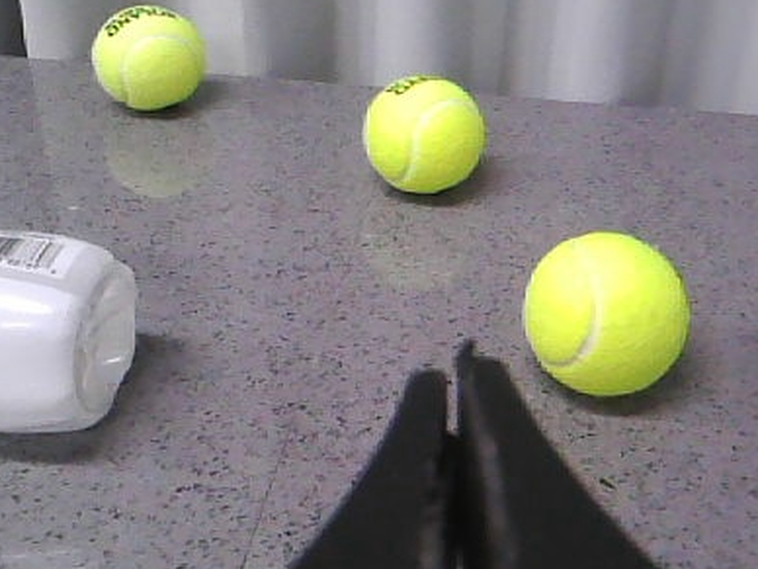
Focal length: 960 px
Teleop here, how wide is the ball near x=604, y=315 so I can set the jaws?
0.067 meters
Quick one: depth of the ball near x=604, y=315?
0.367 meters
